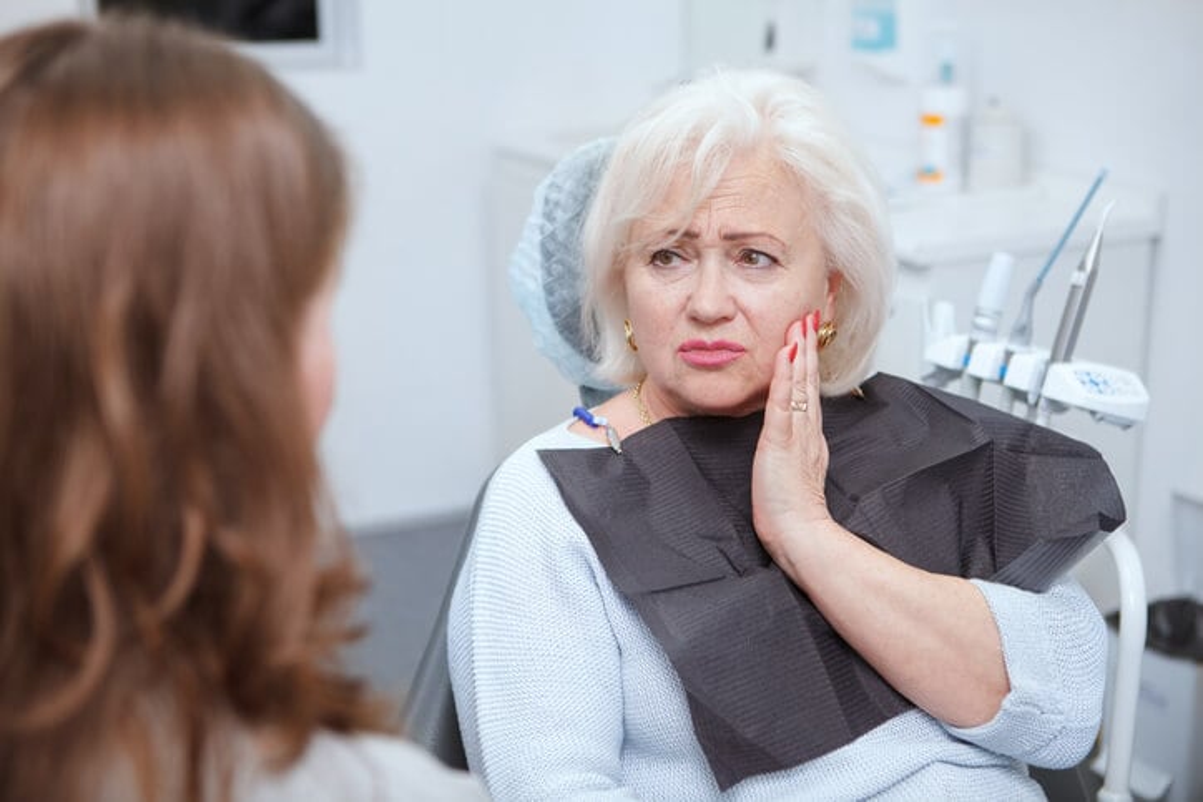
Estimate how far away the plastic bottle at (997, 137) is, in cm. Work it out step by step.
Edge pixels: (994, 96), (993, 189)
Real size ≈ 16.5 cm
Size in the image = sqrt((994 - 993)^2 + (189 - 96)^2) = 93 px
Focal length ≈ 1440 px
Depth = focal length * real size / size in the image = 1440 * 16.5 / 93 = 255.5 cm
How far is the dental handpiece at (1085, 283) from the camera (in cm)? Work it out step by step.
Edge pixels: (1109, 201), (1059, 364)
Real size ≈ 19.0 cm
Size in the image = sqrt((1109 - 1059)^2 + (364 - 201)^2) = 170 px
Depth = focal length * real size / size in the image = 1440 * 19.0 / 170 = 160.9 cm
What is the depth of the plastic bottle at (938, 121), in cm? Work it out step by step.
Edge pixels: (948, 33), (939, 190)
Real size ≈ 29.0 cm
Size in the image = sqrt((948 - 939)^2 + (190 - 33)^2) = 157 px
Depth = focal length * real size / size in the image = 1440 * 29.0 / 157 = 266.0 cm
